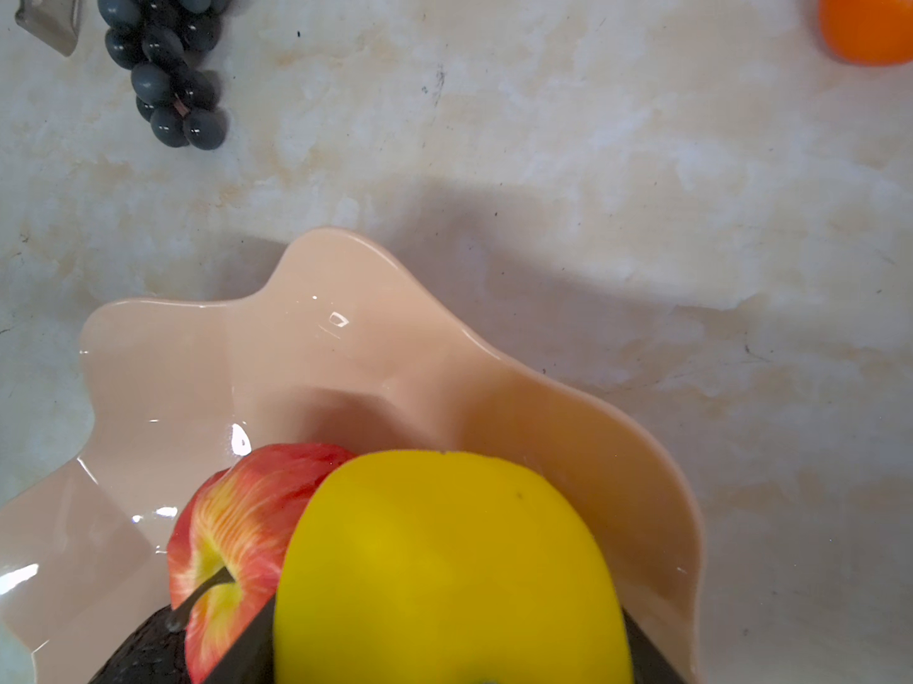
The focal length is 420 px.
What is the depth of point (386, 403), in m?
0.159
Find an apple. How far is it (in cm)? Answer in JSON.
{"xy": [235, 523], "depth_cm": 11.6}
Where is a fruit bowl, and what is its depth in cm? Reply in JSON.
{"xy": [336, 358], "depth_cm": 15.3}
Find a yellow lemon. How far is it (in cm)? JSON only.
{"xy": [453, 644], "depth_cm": 6.0}
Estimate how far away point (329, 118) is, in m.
0.208
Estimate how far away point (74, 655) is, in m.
0.166
